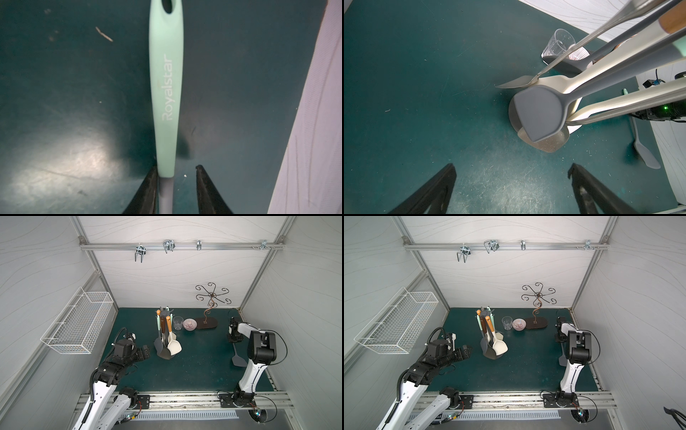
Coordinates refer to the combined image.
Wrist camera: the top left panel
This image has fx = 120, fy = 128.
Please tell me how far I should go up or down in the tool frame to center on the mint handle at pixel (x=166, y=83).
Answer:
up: 2.7 inches
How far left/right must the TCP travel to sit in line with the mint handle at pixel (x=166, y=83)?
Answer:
left: 0.2 inches
